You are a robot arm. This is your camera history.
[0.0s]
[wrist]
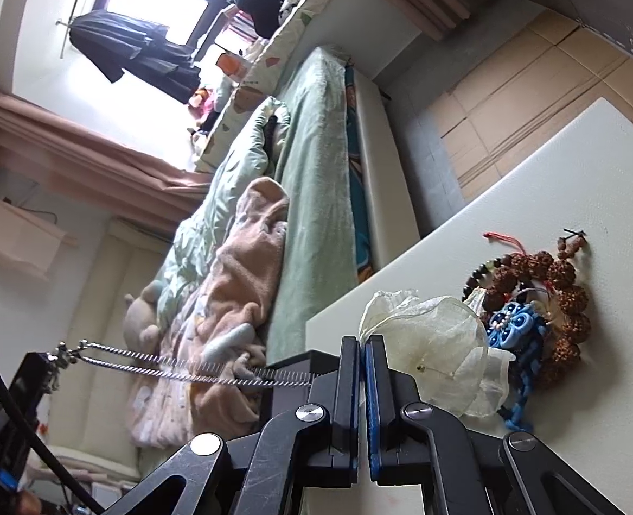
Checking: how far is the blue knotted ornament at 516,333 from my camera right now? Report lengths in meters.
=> 0.16
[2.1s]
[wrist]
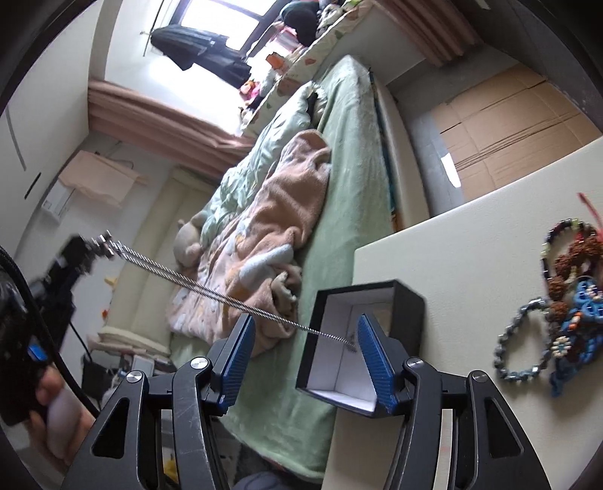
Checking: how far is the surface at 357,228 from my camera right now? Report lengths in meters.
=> 0.36
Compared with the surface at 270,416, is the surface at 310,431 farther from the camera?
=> no
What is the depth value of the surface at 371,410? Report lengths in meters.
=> 0.15
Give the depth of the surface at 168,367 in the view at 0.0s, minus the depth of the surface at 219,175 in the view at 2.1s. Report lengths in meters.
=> -0.85
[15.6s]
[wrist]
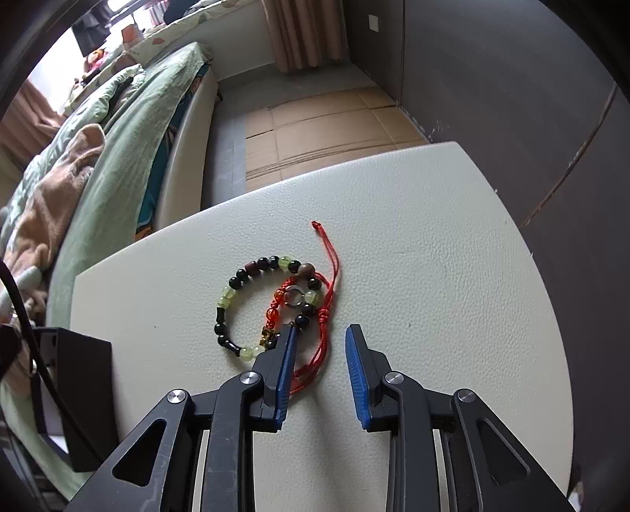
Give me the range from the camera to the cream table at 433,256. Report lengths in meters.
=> 0.13
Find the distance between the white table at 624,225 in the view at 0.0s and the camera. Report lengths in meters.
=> 0.14
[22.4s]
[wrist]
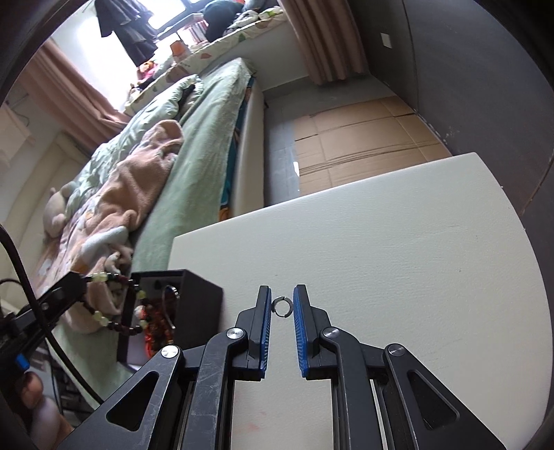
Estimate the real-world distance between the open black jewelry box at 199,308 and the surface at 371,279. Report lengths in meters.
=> 0.15
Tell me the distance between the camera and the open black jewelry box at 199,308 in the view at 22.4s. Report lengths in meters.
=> 0.18
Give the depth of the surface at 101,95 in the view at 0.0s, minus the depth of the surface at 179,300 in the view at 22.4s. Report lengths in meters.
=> 1.75
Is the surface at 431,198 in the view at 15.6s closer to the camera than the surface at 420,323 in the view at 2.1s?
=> yes
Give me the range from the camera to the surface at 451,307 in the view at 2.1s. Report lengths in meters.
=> 0.18
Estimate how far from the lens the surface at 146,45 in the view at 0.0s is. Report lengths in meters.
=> 1.60
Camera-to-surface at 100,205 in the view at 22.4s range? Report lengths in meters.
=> 0.34
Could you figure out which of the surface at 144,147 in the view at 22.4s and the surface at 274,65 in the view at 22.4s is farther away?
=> surface at 274,65 in the view at 22.4s
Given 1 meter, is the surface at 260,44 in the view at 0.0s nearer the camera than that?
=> no
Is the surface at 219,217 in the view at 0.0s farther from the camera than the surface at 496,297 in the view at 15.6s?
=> yes
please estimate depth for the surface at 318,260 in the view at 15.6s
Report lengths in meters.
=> 0.14
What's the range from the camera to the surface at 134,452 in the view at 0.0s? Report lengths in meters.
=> 1.56
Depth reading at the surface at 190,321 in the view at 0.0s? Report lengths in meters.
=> 0.75
